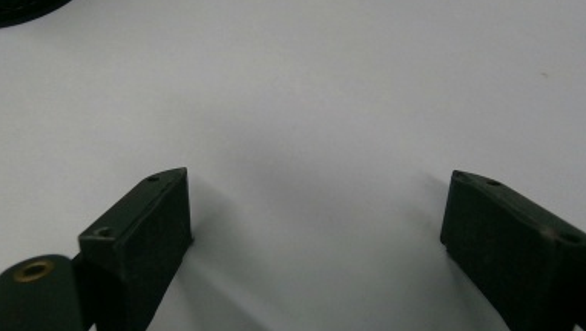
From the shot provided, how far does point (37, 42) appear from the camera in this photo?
13.9 centimetres

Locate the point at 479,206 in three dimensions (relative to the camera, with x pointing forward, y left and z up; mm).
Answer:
(74, -41, -9)

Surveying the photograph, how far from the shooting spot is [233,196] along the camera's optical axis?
0.358 feet

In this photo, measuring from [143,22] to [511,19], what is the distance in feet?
0.546

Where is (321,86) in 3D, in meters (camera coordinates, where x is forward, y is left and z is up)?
(0.131, -0.011, 0.031)

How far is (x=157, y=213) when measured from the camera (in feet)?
0.228

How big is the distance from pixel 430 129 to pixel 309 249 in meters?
0.064

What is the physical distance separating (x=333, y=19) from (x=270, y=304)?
12.1 centimetres

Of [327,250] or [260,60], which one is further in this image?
[260,60]

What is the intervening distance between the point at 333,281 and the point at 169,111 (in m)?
0.084

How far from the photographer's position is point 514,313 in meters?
0.064

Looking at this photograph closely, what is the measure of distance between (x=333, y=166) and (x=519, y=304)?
0.212 ft

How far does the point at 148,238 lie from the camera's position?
0.066 meters

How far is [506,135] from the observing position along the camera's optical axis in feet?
0.405

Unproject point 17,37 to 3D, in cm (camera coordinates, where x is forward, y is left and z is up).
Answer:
(14.0, 11.9, 5.6)

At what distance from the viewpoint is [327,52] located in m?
0.140

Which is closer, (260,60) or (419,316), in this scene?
(419,316)

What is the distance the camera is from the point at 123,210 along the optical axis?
0.067 metres

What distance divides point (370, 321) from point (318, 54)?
102 mm

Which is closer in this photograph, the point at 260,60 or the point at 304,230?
the point at 304,230

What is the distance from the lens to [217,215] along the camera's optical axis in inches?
4.17
